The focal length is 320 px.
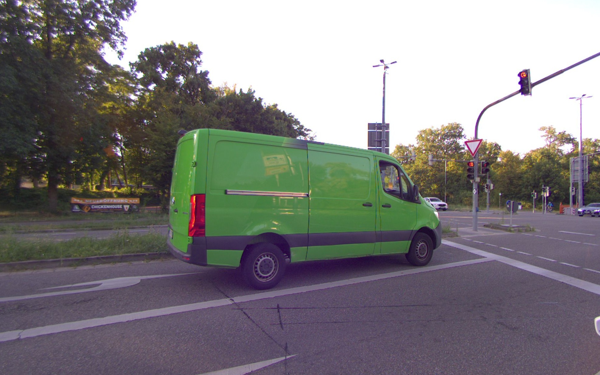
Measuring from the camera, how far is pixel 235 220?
4643 mm

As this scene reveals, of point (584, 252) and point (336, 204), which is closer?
point (336, 204)

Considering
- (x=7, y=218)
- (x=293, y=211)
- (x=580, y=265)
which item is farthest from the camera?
(x=7, y=218)

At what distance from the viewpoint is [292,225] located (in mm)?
5153

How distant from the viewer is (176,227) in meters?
4.77

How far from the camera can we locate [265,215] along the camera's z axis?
194 inches

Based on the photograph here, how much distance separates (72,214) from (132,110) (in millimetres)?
27377

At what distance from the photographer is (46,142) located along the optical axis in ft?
62.5

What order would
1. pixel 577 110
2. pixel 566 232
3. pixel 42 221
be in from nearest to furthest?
pixel 566 232, pixel 42 221, pixel 577 110

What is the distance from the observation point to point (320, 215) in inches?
214

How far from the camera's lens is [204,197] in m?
4.48

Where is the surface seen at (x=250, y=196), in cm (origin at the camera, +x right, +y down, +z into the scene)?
(-74, 12, 480)

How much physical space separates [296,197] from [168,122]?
899 inches

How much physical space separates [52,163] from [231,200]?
66.5ft

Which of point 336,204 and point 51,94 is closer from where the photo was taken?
point 336,204

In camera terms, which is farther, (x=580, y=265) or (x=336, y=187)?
(x=580, y=265)

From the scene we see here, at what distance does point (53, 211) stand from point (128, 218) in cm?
768

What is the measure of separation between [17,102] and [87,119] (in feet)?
10.7

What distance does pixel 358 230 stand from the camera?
5.87 metres

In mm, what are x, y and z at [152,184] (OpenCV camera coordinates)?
(-10851, -231, 23601)

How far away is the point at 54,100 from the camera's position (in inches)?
706

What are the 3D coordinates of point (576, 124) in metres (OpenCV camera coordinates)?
(35.28, -7.74, 41.14)

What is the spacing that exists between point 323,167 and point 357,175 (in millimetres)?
759
